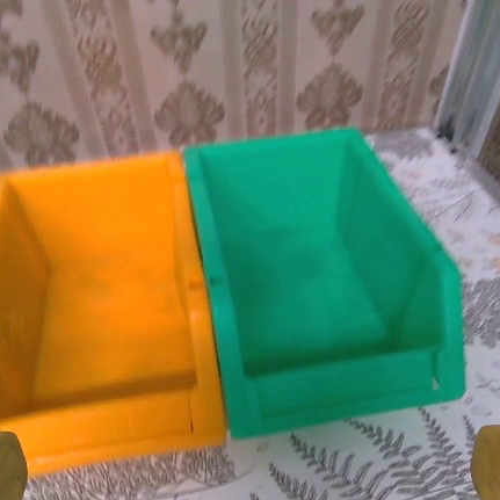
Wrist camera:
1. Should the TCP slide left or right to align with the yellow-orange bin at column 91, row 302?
left
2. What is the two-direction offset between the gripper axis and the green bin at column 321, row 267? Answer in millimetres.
57 millimetres right, 60 millimetres down
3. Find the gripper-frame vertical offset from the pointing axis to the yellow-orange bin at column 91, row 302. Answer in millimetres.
76 millimetres down
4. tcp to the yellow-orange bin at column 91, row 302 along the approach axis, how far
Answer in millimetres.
208 millimetres
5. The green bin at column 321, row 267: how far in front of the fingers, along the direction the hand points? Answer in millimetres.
230 millimetres
